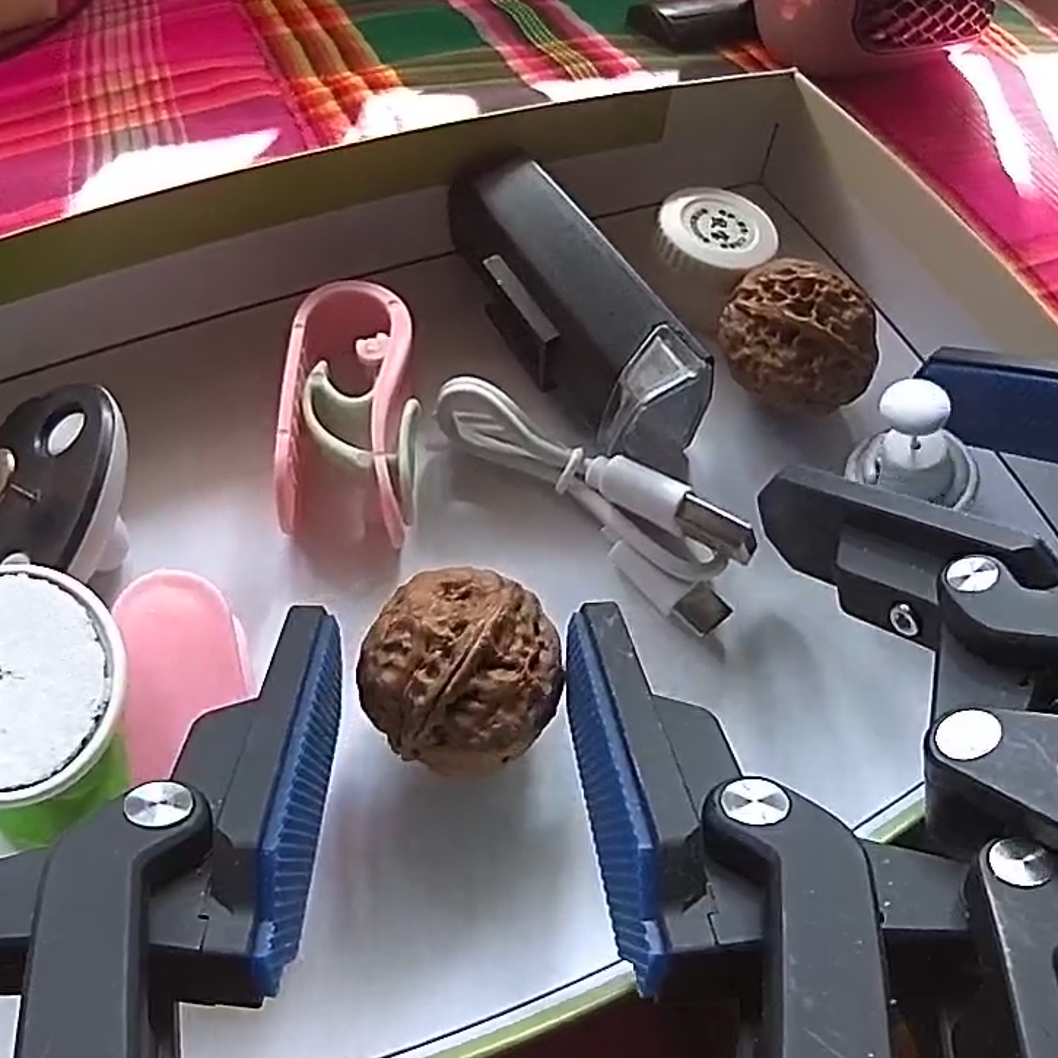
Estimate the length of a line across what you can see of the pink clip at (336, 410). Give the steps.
True size ≈ 2.3 cm
Edge pixels: (279, 407), (414, 416)
Apparent size = √((414 − 279)² + (416 − 407)²) = 135 px
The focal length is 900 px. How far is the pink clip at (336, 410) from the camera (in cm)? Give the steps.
Distance = focal length × true size / apparent size = 900 × 2.3 / 135 = 15.3 cm
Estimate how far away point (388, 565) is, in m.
0.149
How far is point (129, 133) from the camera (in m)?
0.233
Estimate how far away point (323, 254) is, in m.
0.182
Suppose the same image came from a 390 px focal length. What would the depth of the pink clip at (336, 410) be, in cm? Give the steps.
Distance = focal length × true size / apparent size = 390 × 2.3 / 135 = 6.6 cm
